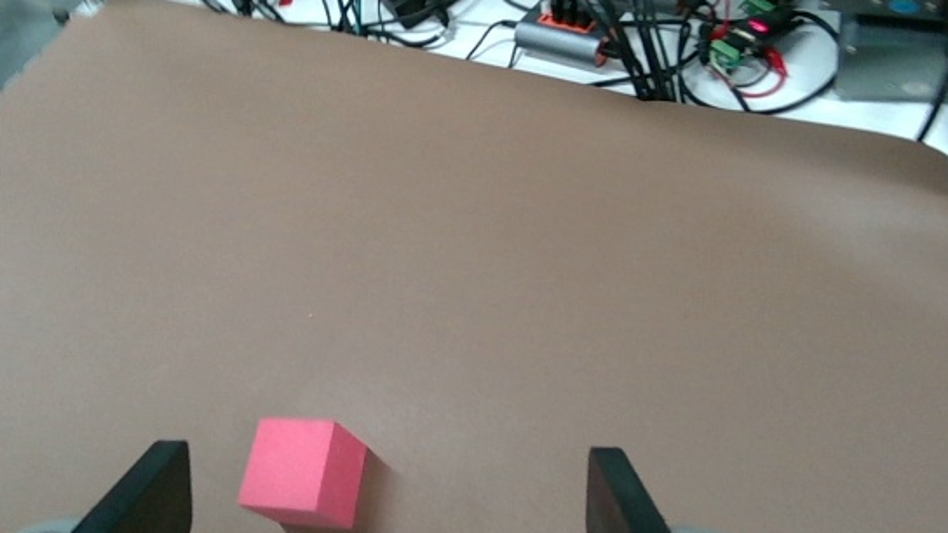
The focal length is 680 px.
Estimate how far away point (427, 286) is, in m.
0.564
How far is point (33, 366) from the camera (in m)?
0.653
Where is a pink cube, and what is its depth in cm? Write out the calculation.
Position in the image: (305, 465)
Endpoints: (248, 461), (360, 481)
Span in pixels = sqrt((360 - 248)**2 + (481 - 461)**2) = 114 px
True span ~ 7.8 cm
Distance = focal length * true span / span in pixels = 680 * 7.8 / 114 = 46.5 cm
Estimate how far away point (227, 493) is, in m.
0.513
